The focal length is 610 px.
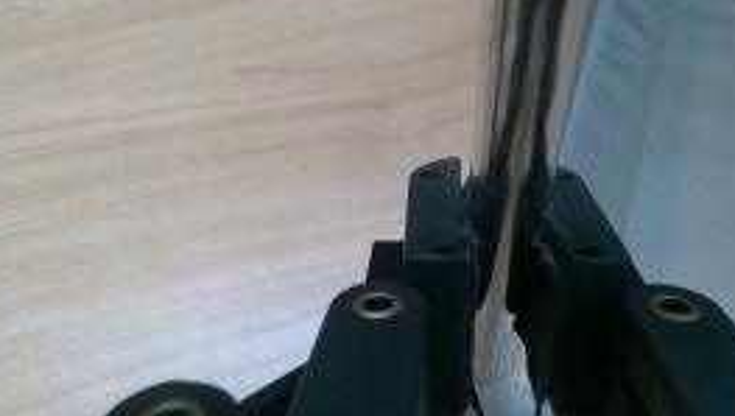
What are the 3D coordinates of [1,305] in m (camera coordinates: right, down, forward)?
(-0.095, 0.025, 0.170)

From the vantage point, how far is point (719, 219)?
16.7cm

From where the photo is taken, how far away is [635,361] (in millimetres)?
67

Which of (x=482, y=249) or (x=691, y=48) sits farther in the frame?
(x=691, y=48)

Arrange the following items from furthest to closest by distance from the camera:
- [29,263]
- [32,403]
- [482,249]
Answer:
1. [29,263]
2. [32,403]
3. [482,249]

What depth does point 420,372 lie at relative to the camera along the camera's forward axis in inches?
2.46

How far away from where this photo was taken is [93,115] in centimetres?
20.7

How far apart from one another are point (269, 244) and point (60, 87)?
101 millimetres

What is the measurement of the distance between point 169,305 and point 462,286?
10.9 cm

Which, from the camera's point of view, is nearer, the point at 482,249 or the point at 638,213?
the point at 482,249

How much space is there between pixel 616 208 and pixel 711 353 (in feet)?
0.38

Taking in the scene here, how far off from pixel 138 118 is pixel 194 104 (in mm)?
18

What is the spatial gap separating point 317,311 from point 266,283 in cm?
1.6

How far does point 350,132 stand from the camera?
0.20m

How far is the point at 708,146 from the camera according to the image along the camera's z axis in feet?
0.59

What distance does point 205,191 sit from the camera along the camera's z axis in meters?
0.19

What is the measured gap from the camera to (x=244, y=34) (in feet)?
0.74

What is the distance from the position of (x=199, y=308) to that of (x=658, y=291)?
0.12 metres

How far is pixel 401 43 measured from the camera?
0.22 meters

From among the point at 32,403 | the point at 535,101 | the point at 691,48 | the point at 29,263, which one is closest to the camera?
the point at 535,101

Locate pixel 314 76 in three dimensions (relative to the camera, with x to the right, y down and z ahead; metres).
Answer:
(-0.018, -0.045, 0.210)

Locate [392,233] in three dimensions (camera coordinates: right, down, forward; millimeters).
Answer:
(8, 7, 173)

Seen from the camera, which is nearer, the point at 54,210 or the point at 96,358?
the point at 96,358
